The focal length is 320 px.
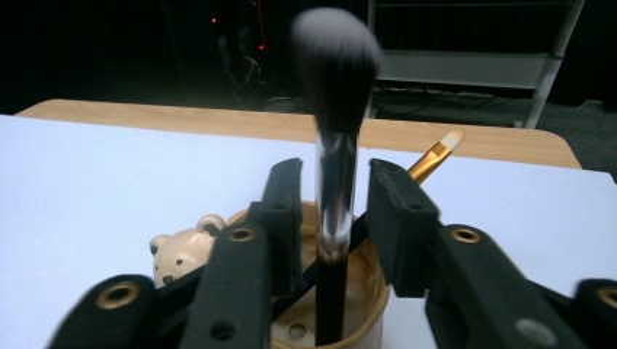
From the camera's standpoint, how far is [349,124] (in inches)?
2.96

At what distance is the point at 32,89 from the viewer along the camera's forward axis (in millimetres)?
1164

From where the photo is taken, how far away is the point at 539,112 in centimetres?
135.4

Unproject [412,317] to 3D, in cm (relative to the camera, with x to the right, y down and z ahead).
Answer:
(6.0, 8.2, 17.9)

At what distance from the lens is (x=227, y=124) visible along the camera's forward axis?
0.43m

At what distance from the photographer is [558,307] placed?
0.198ft

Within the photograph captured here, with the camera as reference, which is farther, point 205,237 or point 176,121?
point 176,121

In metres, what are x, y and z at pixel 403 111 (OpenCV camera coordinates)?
(0.561, -0.368, 1.845)

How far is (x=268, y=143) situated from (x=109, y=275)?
7.43 inches

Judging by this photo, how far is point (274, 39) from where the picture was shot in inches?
73.37

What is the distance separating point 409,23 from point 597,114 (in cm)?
113.8

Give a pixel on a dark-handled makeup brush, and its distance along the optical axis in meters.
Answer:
[333, 137], 0.076 meters

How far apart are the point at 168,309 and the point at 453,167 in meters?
0.27

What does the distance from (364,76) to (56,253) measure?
0.29 metres

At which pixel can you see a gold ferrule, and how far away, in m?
(435,153), 0.102 m

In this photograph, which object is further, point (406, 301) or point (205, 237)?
point (406, 301)

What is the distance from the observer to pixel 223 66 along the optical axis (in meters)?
1.56

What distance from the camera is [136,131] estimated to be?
0.40m

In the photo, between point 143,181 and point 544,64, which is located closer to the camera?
point 143,181
